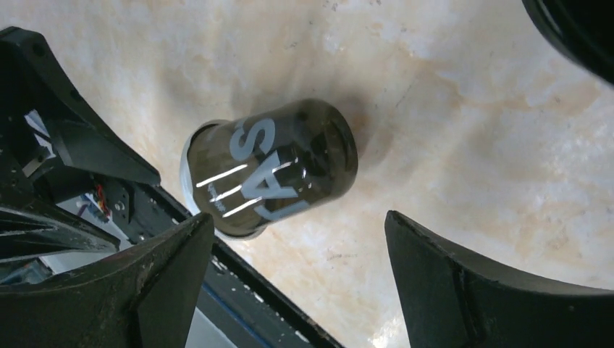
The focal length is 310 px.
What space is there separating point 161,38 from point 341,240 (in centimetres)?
24.7

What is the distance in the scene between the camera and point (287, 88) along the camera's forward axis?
235mm

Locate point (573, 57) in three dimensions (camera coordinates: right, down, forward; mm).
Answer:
(124, -55, 144)

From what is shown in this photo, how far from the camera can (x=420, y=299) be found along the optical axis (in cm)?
10.6

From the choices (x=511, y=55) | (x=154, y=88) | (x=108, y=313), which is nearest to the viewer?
(x=108, y=313)

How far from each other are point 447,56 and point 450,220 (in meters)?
0.101

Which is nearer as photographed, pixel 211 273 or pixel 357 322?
pixel 357 322

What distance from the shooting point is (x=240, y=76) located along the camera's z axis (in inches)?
10.06

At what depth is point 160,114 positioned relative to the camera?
332 millimetres

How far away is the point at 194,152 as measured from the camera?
0.641 feet

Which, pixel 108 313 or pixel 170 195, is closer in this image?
pixel 108 313

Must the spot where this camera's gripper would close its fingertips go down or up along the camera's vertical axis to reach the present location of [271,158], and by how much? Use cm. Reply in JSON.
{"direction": "up", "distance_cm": 3.0}

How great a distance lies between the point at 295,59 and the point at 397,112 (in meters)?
0.082

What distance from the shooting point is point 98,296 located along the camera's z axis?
2.60 inches

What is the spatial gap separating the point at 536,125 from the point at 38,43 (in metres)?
0.297

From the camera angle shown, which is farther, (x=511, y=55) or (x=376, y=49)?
(x=376, y=49)

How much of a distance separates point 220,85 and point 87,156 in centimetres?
11.7

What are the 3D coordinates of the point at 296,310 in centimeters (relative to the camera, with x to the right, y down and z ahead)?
(-1.1, 14.3, 33.4)

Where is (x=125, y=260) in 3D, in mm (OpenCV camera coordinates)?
(-51, 24, 87)

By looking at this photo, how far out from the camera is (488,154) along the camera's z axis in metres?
0.178

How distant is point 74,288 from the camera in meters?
0.063

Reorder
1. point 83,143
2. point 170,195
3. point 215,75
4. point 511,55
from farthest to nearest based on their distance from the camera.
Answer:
point 170,195 → point 215,75 → point 83,143 → point 511,55

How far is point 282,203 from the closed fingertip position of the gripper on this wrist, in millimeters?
36

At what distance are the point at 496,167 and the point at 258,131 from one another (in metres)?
0.139

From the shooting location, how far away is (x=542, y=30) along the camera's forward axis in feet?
0.479

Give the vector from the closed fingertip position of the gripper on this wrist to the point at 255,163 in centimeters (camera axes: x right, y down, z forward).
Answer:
(-2.5, -2.8, 2.8)

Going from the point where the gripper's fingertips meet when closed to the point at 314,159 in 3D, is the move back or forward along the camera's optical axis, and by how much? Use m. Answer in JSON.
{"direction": "forward", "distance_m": 0.027}
